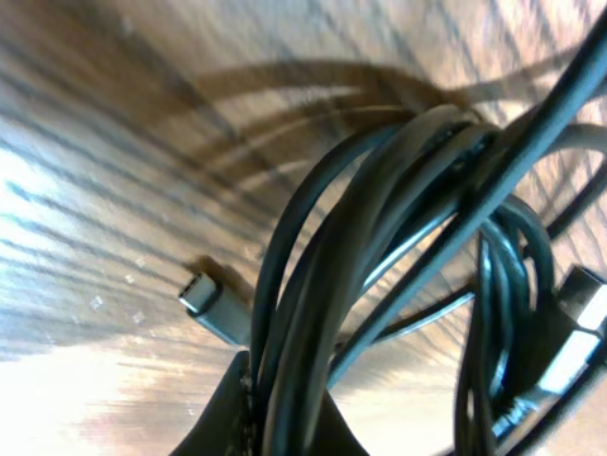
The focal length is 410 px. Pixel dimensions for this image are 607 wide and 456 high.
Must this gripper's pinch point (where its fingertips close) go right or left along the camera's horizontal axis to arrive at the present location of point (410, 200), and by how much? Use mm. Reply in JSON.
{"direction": "right", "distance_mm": 24}

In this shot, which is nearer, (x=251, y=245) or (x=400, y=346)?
(x=251, y=245)

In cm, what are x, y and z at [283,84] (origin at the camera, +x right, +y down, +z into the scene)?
(-0.3, -2.3, 6.7)

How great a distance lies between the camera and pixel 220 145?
70 mm

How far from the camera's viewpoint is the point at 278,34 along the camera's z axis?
60 mm

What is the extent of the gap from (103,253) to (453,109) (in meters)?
0.073

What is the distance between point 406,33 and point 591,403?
0.843 metres

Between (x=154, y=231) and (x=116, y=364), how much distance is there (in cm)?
5.4

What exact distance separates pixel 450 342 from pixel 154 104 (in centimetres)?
20.9

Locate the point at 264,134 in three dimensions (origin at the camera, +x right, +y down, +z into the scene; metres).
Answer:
(-0.007, -0.016, 0.073)

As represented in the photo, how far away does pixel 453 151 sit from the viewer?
74 millimetres

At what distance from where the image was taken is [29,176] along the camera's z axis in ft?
0.199

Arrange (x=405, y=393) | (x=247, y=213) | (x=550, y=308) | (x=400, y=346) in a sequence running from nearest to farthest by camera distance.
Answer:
(x=247, y=213), (x=550, y=308), (x=400, y=346), (x=405, y=393)

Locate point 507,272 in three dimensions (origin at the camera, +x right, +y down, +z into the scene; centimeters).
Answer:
(5.7, 1.3, 11.9)

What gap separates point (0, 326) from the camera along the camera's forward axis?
8.2 centimetres

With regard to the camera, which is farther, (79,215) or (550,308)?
(550,308)

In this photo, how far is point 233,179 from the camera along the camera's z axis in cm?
7.7

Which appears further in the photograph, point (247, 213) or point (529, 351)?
point (529, 351)

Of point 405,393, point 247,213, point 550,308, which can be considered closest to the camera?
point 247,213

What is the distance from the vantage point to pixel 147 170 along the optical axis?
2.69 inches

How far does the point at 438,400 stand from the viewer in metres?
0.339

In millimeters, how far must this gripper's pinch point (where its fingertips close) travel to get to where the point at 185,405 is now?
77

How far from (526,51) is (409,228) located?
0.044m

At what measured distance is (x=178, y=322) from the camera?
4.22 inches

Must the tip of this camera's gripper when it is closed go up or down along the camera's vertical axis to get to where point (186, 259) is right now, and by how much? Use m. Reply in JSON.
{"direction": "up", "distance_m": 0.027}

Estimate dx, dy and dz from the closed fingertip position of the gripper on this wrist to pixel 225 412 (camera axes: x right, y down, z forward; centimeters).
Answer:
(-0.6, -0.4, -3.0)

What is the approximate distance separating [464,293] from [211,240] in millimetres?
118
